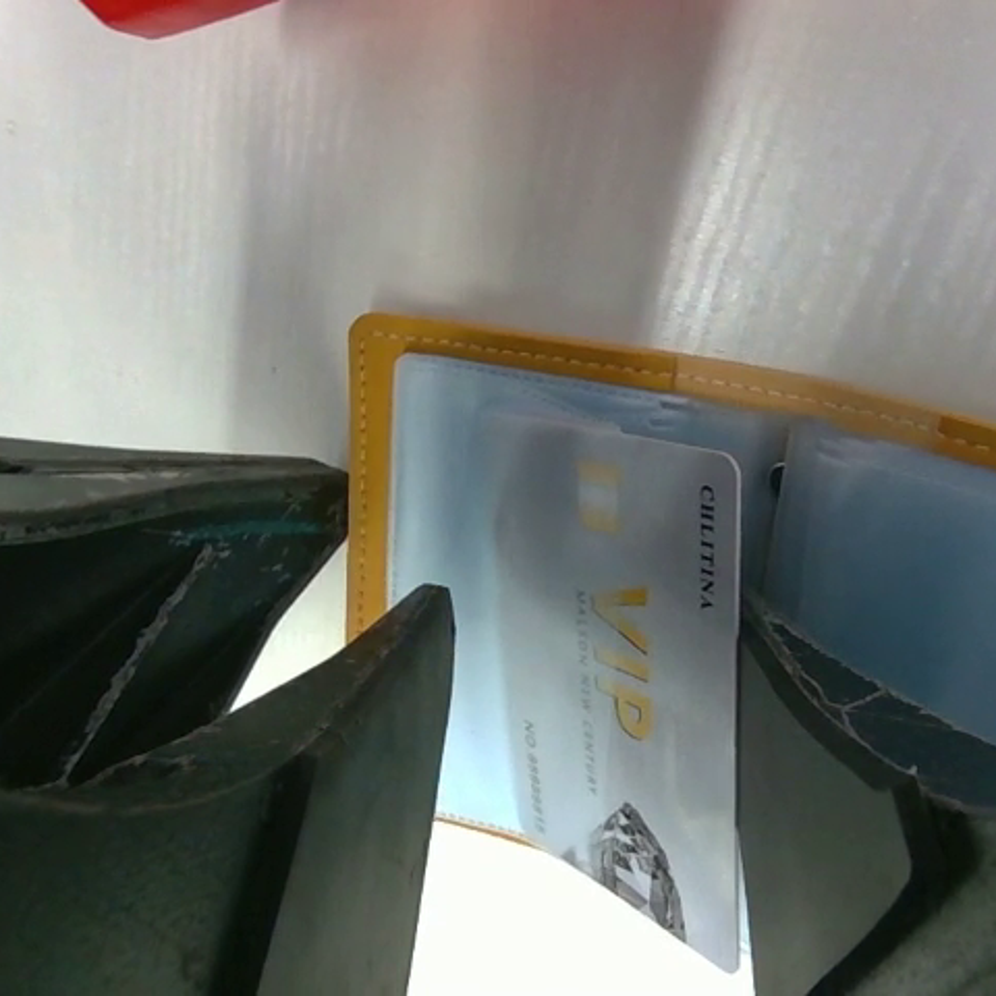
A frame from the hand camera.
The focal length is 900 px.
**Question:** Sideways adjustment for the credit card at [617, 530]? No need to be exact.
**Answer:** 6 mm right, more or less.

